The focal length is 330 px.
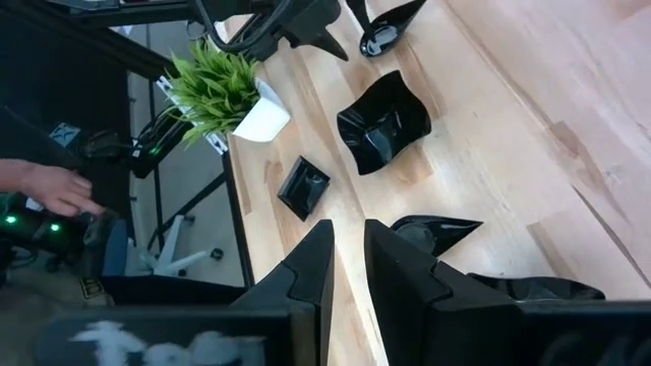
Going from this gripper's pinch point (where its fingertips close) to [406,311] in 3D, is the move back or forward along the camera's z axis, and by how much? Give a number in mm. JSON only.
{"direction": "back", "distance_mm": 38}

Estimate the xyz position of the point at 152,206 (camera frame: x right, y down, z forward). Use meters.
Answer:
(-1.284, 0.200, 2.457)

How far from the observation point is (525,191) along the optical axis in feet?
0.893

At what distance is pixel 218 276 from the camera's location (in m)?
1.782

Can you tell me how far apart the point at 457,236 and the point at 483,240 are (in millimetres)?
24

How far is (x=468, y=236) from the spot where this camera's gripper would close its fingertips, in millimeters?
219

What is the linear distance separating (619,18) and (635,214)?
154 mm

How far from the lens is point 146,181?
2.618 meters

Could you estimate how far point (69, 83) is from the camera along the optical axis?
276.6 cm

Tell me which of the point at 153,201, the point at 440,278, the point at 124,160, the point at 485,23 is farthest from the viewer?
the point at 153,201

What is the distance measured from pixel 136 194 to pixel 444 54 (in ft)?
9.426

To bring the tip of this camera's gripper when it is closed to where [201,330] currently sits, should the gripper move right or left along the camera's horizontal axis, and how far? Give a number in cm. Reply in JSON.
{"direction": "left", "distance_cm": 2.3}

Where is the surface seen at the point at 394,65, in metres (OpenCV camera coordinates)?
(0.081, -0.132, 0.381)

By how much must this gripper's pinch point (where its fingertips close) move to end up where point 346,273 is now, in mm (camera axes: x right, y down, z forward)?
(14, 83, 250)

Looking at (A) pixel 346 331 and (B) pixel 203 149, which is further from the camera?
(B) pixel 203 149

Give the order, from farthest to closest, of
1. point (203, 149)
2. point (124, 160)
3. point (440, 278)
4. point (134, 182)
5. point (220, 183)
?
point (134, 182), point (203, 149), point (220, 183), point (124, 160), point (440, 278)

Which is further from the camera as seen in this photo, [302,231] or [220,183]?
[220,183]

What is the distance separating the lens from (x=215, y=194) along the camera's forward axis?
1.976 m

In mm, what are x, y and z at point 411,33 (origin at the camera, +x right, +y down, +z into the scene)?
(100, -168, 376)

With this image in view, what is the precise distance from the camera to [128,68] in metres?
0.493

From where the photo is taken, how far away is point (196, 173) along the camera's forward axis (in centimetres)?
217.4

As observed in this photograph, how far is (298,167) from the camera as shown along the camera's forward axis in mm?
420

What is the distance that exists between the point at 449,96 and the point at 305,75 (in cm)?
21.6

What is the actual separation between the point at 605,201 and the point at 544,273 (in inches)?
2.69

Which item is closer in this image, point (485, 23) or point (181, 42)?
point (485, 23)

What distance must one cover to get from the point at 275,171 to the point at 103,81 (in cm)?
333.1

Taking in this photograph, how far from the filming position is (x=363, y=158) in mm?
345
